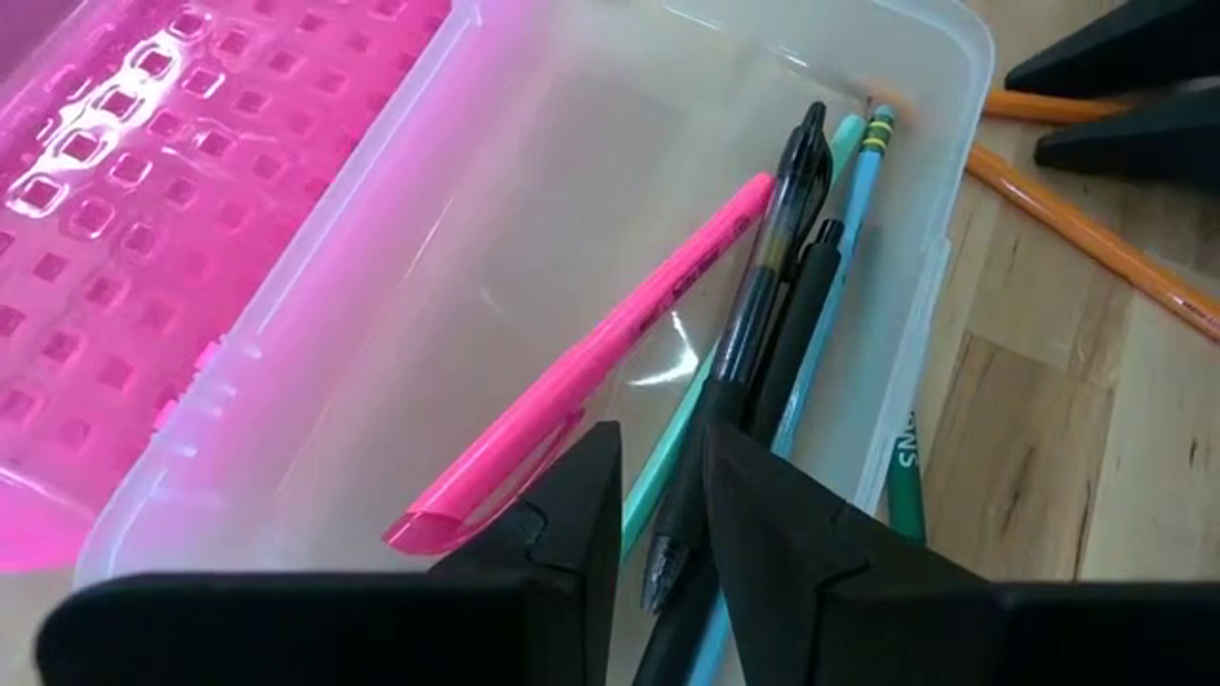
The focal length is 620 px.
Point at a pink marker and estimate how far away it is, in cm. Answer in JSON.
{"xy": [467, 496], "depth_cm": 14.1}
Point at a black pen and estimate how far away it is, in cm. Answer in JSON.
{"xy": [803, 178], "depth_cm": 17.2}
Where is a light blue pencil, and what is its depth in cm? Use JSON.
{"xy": [879, 132], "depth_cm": 18.5}
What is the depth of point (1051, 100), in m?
0.196
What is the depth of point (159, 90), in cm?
18.4
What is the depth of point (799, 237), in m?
0.169
